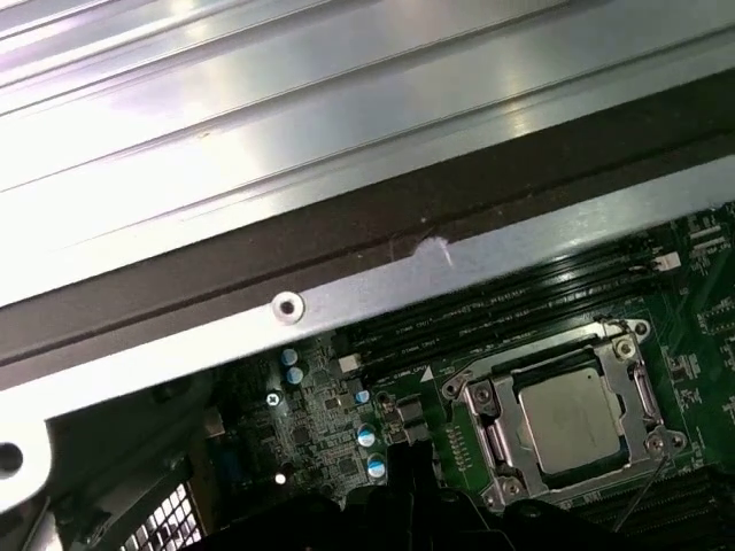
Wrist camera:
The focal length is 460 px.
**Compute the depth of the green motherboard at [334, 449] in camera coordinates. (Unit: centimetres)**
About 21.7 centimetres from the camera.

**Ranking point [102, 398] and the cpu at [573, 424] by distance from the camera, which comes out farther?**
The cpu at [573, 424] is the more distant one.

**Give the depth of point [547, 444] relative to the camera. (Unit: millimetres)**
Looks like 208 millimetres.

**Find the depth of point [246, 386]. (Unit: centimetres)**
The camera is 21.8 centimetres from point [246, 386].

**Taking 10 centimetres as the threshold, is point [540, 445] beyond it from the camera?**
yep

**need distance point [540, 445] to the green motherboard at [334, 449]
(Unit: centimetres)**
Roughly 9.6 centimetres.

